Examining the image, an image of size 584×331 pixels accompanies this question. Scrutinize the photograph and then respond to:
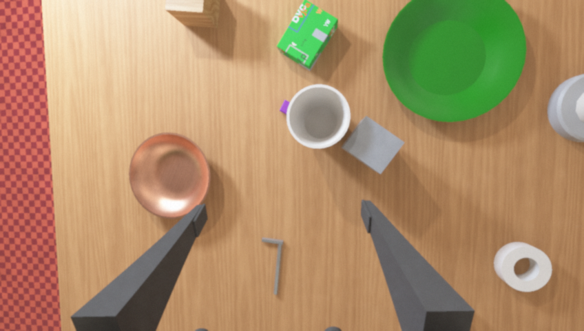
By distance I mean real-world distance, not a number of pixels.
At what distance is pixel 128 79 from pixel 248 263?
35.5 centimetres

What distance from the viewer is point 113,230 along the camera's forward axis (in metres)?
0.503

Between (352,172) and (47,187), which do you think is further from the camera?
(47,187)

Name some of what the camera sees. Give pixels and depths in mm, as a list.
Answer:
- cup (318, 116): 444 mm
- cube (284, 107): 436 mm
- plate (454, 56): 415 mm
- block (372, 145): 367 mm
- hex key (277, 261): 462 mm
- bowl (169, 175): 480 mm

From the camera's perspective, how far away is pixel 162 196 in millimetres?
481

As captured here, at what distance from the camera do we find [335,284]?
0.459 m

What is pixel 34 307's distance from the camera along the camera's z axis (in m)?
1.312

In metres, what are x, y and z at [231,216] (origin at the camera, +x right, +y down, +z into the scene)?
(-0.097, 0.082, 0.475)

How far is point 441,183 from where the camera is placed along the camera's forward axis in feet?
1.413

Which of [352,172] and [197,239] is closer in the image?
[352,172]

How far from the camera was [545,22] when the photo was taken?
0.402 metres

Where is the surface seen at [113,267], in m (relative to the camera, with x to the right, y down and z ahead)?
(-0.303, 0.173, 0.507)

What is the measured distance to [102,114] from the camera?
1.619 ft

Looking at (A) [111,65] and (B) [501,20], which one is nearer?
(B) [501,20]

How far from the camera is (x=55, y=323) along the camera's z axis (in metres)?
1.304

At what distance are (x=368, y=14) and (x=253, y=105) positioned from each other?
0.214m

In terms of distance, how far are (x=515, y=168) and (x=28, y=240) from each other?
1.732m

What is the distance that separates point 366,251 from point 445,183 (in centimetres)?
15.3
